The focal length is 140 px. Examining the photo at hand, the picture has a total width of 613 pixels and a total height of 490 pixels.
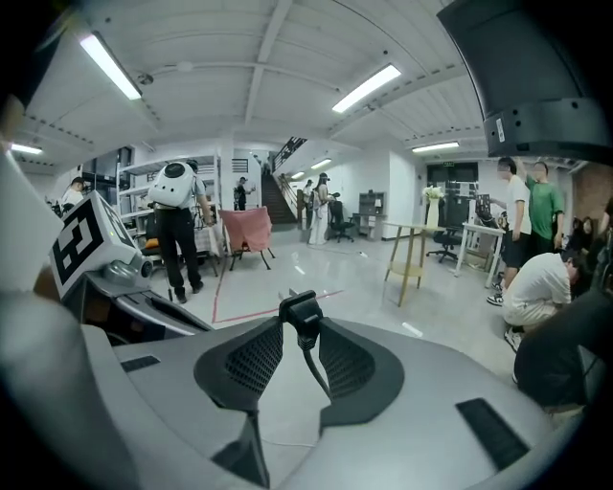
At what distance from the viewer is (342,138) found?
3270mm

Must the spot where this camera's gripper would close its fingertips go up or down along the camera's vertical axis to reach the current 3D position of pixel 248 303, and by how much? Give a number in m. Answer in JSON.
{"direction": "down", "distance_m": 0.476}

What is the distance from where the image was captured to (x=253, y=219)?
1637mm

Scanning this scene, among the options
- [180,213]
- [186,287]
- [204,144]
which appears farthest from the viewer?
[204,144]

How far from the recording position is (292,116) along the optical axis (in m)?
2.385

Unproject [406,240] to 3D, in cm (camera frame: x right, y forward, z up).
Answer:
(283.0, 355.7, 12.0)

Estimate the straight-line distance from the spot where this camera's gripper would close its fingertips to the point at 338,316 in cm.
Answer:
110.5

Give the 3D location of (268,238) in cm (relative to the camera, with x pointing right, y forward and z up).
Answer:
(-50.1, 193.7, 8.5)

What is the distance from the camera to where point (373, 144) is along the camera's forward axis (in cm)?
329.6

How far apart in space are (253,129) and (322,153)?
301.3cm

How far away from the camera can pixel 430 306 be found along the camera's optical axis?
101.3 centimetres

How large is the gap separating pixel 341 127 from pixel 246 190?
3523 mm

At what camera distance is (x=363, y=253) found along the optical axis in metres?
2.570

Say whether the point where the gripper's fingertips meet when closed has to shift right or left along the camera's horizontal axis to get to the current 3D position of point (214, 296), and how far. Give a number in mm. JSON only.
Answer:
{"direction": "left", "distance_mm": 910}

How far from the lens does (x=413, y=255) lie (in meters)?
2.404

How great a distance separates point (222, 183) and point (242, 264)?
5.567 ft

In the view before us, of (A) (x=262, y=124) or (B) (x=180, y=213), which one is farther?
(A) (x=262, y=124)

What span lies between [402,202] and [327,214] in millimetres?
2312

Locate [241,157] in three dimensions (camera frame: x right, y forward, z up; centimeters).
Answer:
(-325.4, 640.4, 450.2)

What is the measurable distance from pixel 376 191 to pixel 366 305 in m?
3.324

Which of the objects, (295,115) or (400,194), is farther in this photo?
(400,194)

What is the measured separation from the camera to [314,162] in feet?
16.934

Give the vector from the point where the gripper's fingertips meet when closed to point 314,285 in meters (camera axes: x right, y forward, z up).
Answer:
(0.108, 1.425, -0.390)

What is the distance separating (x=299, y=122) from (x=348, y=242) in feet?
9.795

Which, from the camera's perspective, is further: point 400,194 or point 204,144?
point 204,144

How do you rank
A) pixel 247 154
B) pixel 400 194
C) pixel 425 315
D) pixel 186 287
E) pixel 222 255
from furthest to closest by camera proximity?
1. pixel 247 154
2. pixel 400 194
3. pixel 222 255
4. pixel 186 287
5. pixel 425 315

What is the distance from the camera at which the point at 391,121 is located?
88.13 inches
